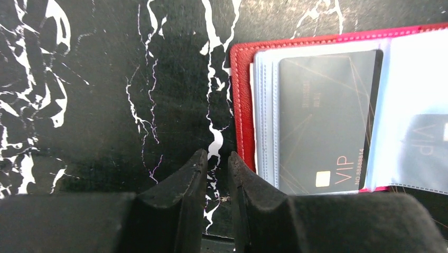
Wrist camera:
Input: Is the target, the card holder near [242, 105], left or right of where the fingers are?
Output: right
Input: Is the gripper going to be short of the card holder near [242, 105] even after moving 34 millimetres in the direction it points? Write 1 for yes and 0 for no.
Output: 0
